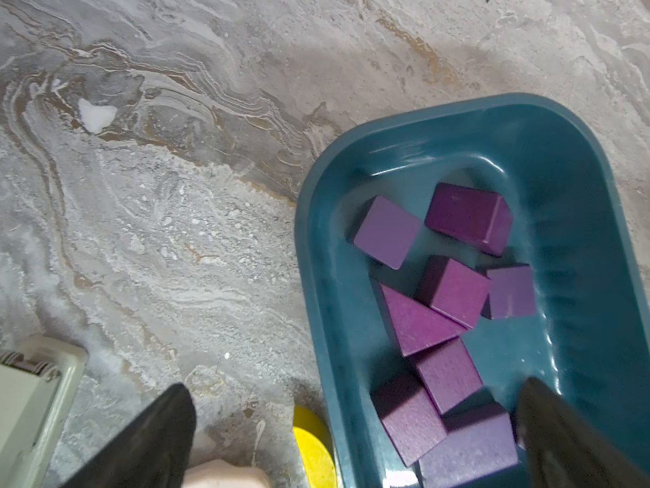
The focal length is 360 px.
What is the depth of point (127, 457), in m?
0.070
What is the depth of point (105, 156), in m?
0.207
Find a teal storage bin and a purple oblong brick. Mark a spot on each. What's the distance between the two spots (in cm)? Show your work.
Teal storage bin: at (510, 143), depth ≈ 22.0 cm
Purple oblong brick: at (468, 213), depth ≈ 21.8 cm
Gap in the image plane ≈ 4.9 cm
Depth gap = 22.0 − 21.8 = 0.2 cm
Distance = √(gap in the image plane² + depth gap²) = √(4.9² + 0.2²) = 4.9 cm
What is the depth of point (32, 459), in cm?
18.1
